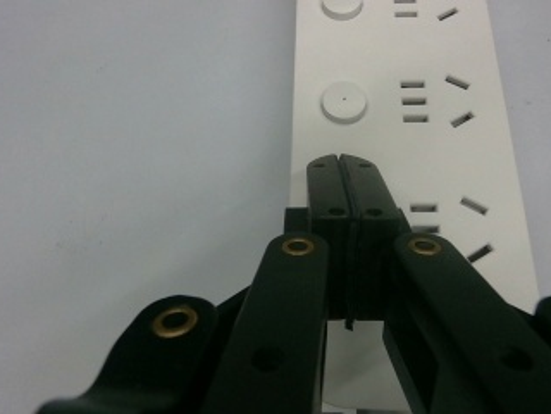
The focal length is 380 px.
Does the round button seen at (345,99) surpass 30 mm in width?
no
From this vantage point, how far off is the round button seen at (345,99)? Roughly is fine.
Roughly 12 cm.
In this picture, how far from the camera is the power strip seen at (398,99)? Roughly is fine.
12 cm or so.
